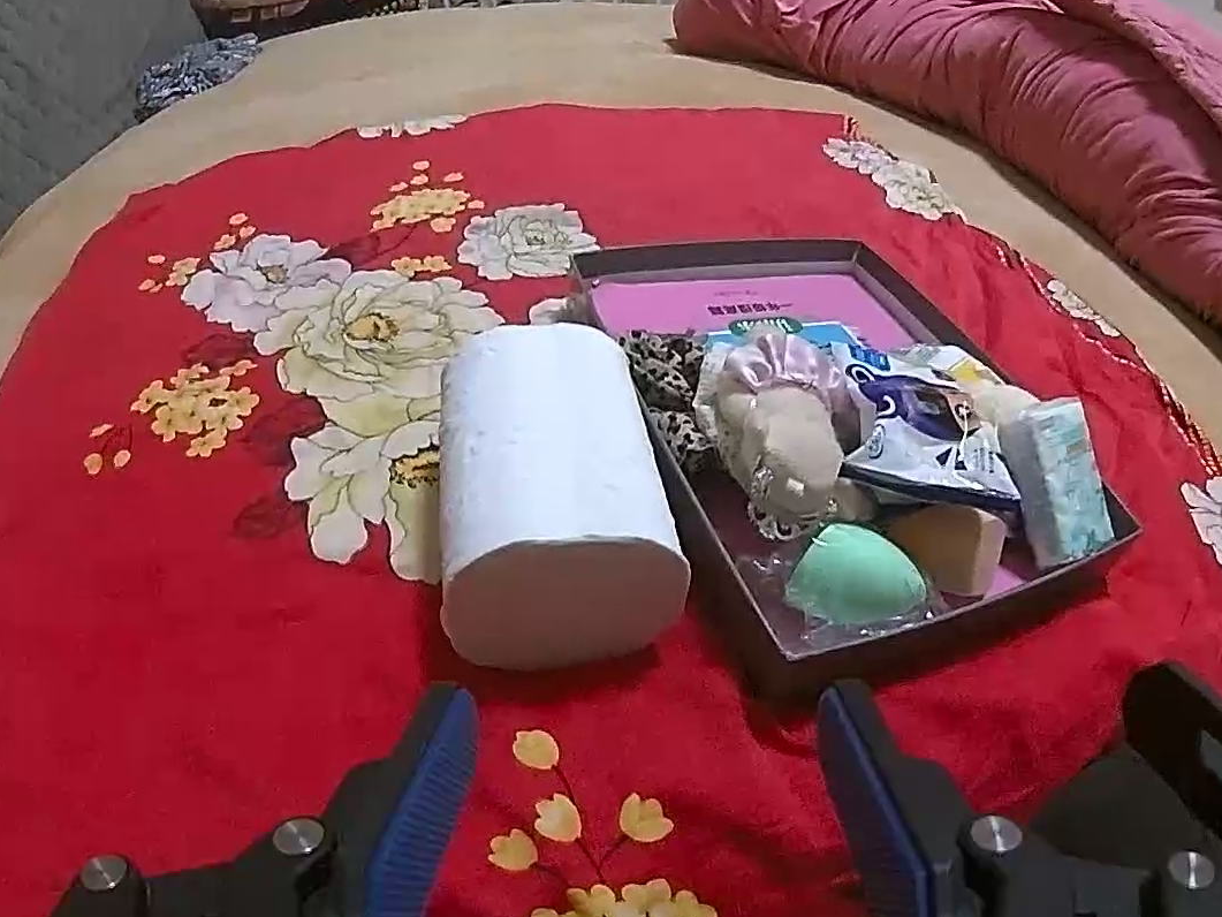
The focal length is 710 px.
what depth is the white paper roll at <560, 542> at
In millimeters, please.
about 230 millimeters

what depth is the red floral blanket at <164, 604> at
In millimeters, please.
about 275 millimeters

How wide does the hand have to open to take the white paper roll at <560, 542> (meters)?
about 0.082 meters

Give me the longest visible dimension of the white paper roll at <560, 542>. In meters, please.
about 0.145 meters

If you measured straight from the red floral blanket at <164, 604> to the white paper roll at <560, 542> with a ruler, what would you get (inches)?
about 8.2 inches

